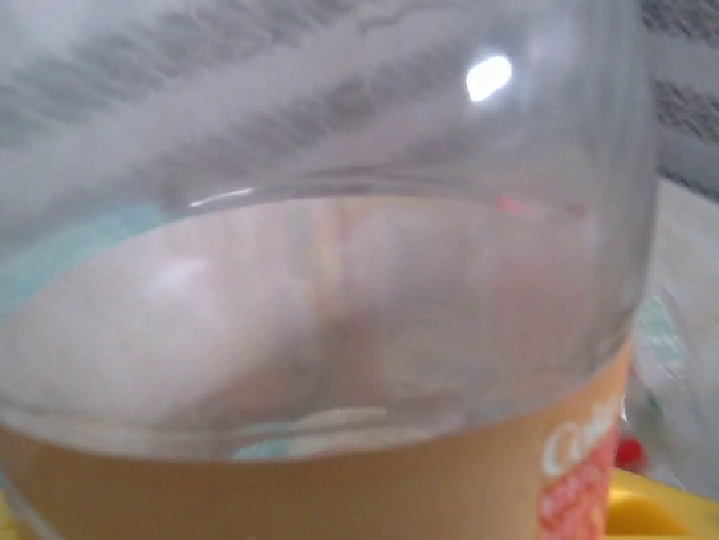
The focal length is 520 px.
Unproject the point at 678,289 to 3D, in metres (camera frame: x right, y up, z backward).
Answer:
(0.387, -0.024, -0.640)

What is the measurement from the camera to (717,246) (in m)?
0.685

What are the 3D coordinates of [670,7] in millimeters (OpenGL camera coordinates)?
(434, 366, -735)

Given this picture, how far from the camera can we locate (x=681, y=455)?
0.498 m

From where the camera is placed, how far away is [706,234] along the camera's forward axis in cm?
70.2

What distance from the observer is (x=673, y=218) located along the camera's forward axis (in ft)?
2.399

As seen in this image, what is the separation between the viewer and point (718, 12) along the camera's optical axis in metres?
0.688

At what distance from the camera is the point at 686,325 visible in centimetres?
60.2

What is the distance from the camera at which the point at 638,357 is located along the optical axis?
1.712 ft

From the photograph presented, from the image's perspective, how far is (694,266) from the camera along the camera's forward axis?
0.665 m

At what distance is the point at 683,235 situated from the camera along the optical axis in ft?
2.313
